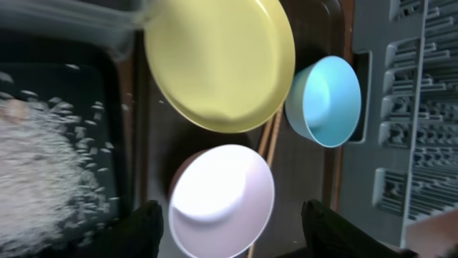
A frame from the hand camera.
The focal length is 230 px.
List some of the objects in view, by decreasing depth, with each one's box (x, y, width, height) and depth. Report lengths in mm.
- light blue cup: [286, 56, 75, 92]; 356 mm
- gray plastic dish rack: [339, 0, 119, 247]; 322 mm
- wooden chopsticks: [247, 105, 36, 153]; 312 mm
- white bowl: [169, 145, 106, 113]; 279 mm
- yellow plate: [145, 0, 150, 133]; 272 mm
- black tray: [0, 31, 132, 212]; 203 mm
- clear plastic container: [0, 0, 150, 59]; 139 mm

